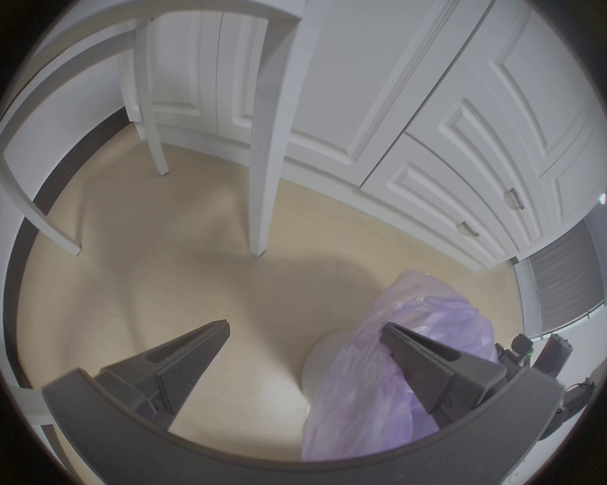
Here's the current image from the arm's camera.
What's the distance to the surface at <291, 106> from the camera position, in centimetres? Return JSON.
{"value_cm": 10.5}

What's the distance to the surface at <210, 209> from the camera position, in centimetres? Return JSON.
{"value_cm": 35.5}

What's the distance to the surface at <347, 151> from the camera position, in centimetres? Return JSON.
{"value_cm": 33.2}

What's the distance to the surface at <296, 298> from the camera position, in centimetres? Return JSON.
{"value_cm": 32.2}

What's the distance to the surface at <396, 177> from the camera position, in centimetres? Return JSON.
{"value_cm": 34.9}

